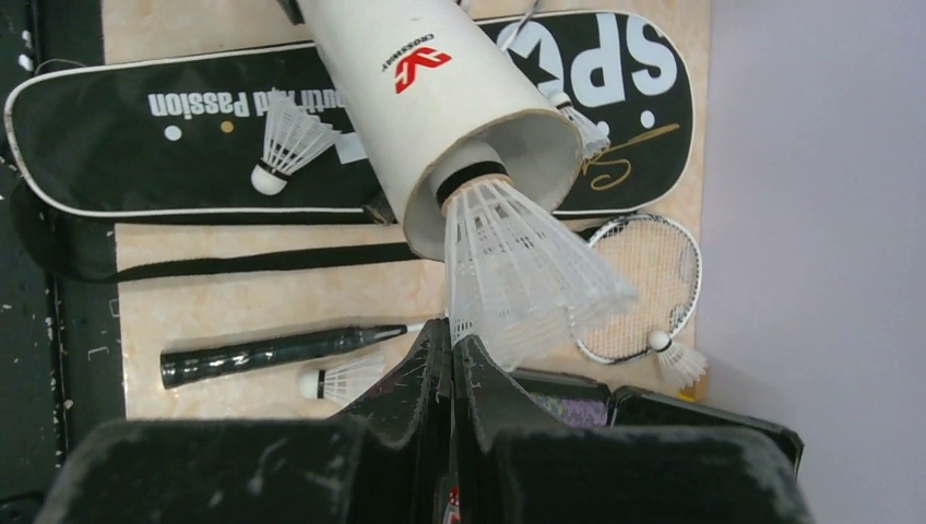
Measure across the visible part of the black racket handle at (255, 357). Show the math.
Actual size ≈ 18.8 cm
Edges: (160, 371), (388, 339)
Apparent size = sqrt((388 - 160)^2 + (371 - 339)^2) = 230 px
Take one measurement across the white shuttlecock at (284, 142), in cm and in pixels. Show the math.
Actual size ≈ 7.6 cm
Edges: (254, 186), (305, 113)
Apparent size = sqrt((305 - 254)^2 + (186 - 113)^2) = 89 px
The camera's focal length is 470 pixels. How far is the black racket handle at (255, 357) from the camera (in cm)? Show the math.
Depth = focal length * actual size / apparent size = 470 * 18.8 / 230 = 38.4 cm
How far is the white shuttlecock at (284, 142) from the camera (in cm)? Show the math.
Depth = focal length * actual size / apparent size = 470 * 7.6 / 89 = 40.1 cm
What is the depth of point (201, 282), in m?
0.393
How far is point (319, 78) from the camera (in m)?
0.409
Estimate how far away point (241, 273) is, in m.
0.407
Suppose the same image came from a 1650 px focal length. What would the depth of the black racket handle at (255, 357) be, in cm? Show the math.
Depth = focal length * actual size / apparent size = 1650 * 18.8 / 230 = 134.9 cm
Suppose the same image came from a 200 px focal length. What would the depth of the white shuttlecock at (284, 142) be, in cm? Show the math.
Depth = focal length * actual size / apparent size = 200 * 7.6 / 89 = 17.1 cm
